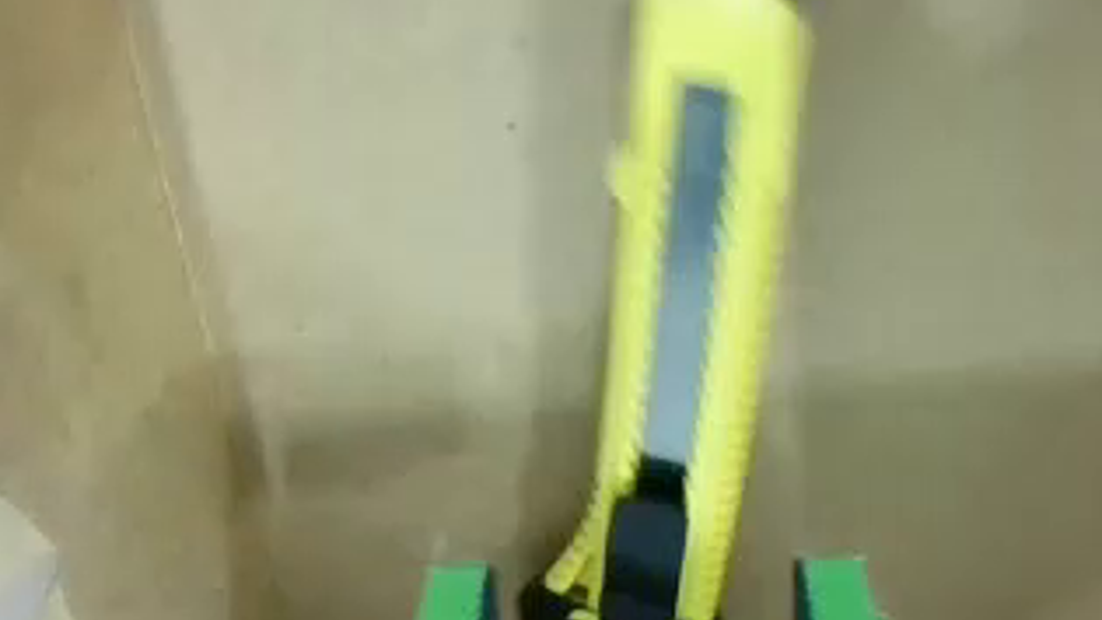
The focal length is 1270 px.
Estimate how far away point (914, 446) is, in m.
0.23
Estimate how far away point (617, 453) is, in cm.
21.2
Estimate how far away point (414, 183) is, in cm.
21.2
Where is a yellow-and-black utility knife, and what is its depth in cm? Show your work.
Position in the image: (690, 331)
Endpoints: (610, 314), (769, 343)
Apparent size = √((769 - 610)² + (343 - 314)²) = 162 px
Actual size ≈ 2.6 cm
Distance from the camera = focal length · actual size / apparent size = 1270 · 2.6 / 162 = 20.4 cm
